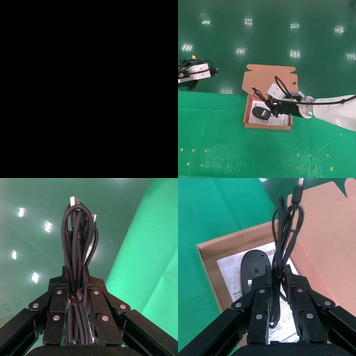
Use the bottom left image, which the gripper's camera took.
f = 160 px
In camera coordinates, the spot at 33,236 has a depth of 66 centimetres.
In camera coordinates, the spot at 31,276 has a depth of 72 centimetres.
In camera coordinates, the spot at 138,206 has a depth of 38 centimetres.
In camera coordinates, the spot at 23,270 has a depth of 75 centimetres.
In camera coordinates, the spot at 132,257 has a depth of 40 centimetres.
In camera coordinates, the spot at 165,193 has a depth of 34 centimetres.
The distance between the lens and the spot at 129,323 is 10 centimetres.
